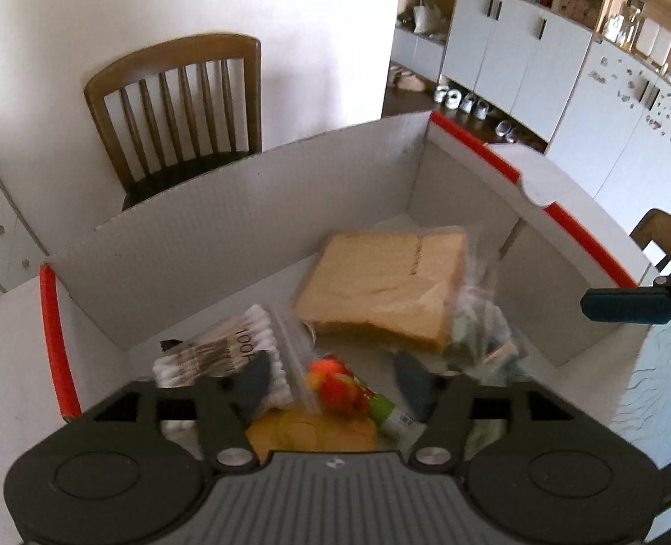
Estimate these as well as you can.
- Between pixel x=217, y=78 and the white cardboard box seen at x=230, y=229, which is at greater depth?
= pixel x=217, y=78
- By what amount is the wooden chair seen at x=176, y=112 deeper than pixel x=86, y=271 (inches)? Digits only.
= 23.7
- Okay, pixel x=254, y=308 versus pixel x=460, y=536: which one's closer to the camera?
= pixel x=460, y=536
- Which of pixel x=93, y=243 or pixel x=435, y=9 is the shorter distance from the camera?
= pixel x=93, y=243
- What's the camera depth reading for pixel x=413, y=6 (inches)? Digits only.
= 80.1
